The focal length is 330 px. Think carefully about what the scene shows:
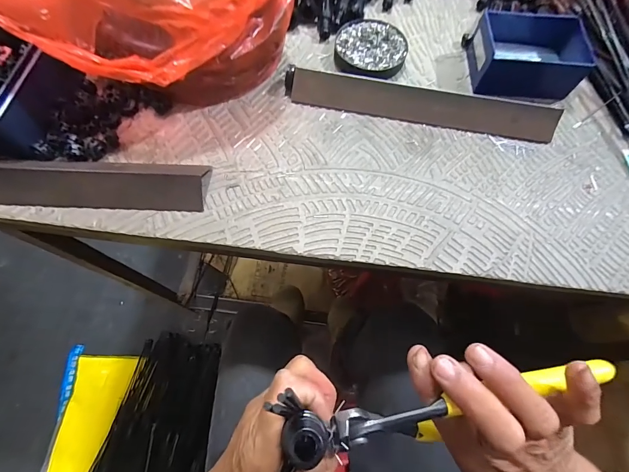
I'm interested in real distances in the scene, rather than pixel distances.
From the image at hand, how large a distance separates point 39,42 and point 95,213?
143 millimetres

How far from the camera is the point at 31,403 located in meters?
0.984

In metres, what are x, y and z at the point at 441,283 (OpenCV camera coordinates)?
(0.407, 0.152, 1.070)

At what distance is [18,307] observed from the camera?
1072 mm

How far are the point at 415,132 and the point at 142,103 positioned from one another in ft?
0.986

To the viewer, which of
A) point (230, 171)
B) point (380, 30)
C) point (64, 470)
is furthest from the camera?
point (64, 470)

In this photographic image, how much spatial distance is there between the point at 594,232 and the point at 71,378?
1.236 m

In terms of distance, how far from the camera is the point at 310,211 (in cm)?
32.1

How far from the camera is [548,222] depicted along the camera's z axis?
328 millimetres

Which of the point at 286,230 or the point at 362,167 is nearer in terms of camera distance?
the point at 286,230

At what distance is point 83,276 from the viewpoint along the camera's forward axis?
1.097 m

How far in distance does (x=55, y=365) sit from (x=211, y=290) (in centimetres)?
50.7

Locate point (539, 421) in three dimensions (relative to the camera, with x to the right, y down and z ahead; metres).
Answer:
(0.110, 0.091, 0.163)

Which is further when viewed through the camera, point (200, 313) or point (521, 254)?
point (200, 313)

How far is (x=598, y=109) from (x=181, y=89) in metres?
0.465

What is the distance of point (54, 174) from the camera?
0.306m

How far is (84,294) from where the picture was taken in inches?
42.92

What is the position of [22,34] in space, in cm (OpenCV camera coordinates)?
(-23.1, -16.0, 26.3)

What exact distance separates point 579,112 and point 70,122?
0.555 meters

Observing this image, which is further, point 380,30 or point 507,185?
point 380,30

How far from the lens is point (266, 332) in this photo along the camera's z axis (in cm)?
51.0

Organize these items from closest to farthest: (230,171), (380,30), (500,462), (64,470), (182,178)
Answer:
(500,462) < (182,178) < (230,171) < (380,30) < (64,470)

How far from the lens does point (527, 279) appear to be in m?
0.304
